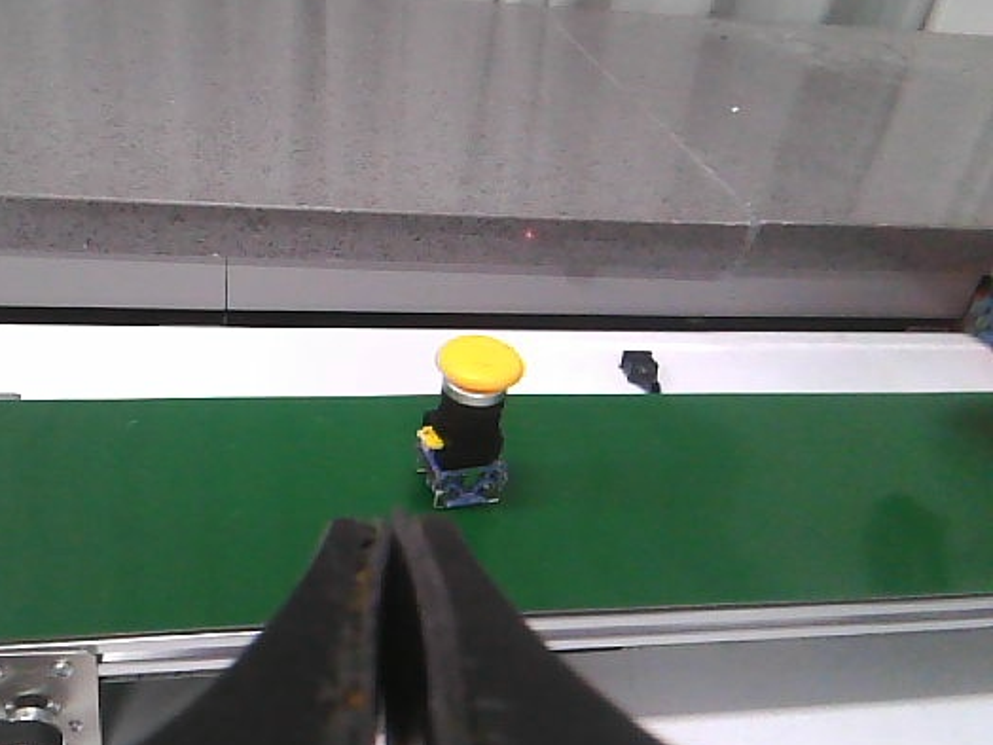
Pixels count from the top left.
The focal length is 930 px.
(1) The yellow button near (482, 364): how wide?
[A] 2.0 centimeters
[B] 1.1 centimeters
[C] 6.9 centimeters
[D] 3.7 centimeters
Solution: D
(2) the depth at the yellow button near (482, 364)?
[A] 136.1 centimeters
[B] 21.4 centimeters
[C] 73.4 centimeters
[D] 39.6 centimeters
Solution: D
